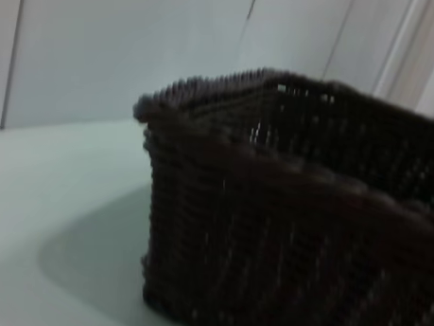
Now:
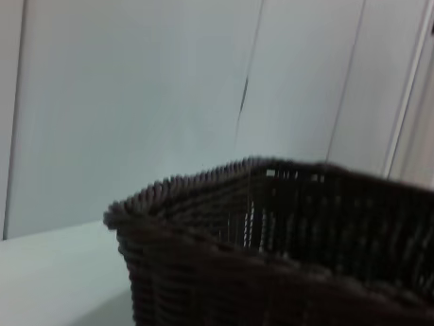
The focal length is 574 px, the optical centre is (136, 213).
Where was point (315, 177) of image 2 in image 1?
[325, 97]
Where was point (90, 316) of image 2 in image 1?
[91, 214]
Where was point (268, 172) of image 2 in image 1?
[279, 87]
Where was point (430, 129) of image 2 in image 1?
[419, 66]
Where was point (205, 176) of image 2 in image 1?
[225, 82]
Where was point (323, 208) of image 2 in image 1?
[329, 131]
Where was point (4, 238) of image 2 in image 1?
[1, 127]
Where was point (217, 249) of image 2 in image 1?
[253, 154]
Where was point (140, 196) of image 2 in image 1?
[167, 93]
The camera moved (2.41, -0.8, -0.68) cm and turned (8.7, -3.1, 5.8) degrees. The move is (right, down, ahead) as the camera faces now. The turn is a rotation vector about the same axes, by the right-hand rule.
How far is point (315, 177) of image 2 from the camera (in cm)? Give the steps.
Match in image 1: (325, 97)
Lens distortion: small
Corrected for the turn = (325, 97) rotated by (-8.7, 3.1, -5.8) degrees = (347, 164)
Parallax in x = 347 - 315 = 32 px
Pixels from centre = 347 - 136 = 211 px
Depth = (focal length * move right - pixels from centre * move ahead) / parallax = (574 * 2.41 - 211 * (-0.68)) / 32 = (1383.34 - (-143.48)) / 32 = 1526.82 / 32 = 47.7 cm
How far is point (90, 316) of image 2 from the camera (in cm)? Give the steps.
Match in image 1: (91, 214)
Lens distortion: small
Corrected for the turn = (91, 214) rotated by (-8.7, 3.1, -5.8) degrees = (127, 305)
Parallax in x = 127 - 90 = 37 px
Pixels from centre = 127 - 136 = -9 px
Depth = (focal length * move right - pixels from centre * move ahead) / parallax = (574 * 2.41 - (-9) * (-0.68)) / 37 = (1383.34 - 6.12) / 37 = 1377.22 / 37 = 37.2 cm
